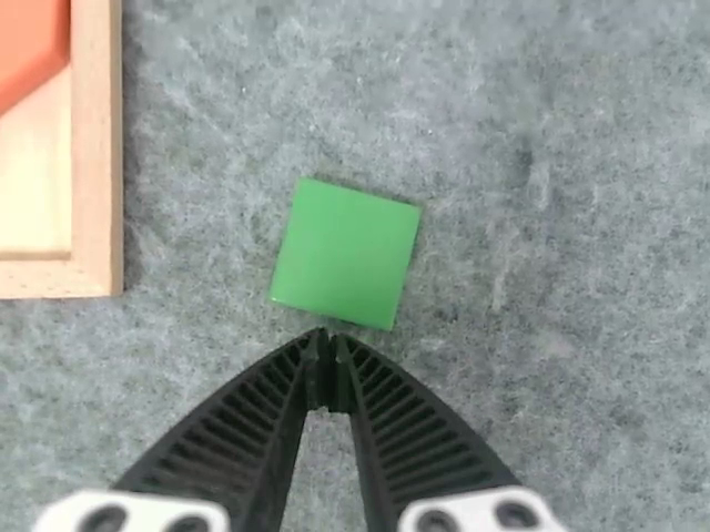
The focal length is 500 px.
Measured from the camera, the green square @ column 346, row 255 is 141mm away.
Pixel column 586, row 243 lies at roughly 155mm from the camera.
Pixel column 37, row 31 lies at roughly 125mm from the camera.
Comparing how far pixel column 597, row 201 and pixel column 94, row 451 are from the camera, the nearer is pixel column 94, row 451.
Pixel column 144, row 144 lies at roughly 137mm from the camera.
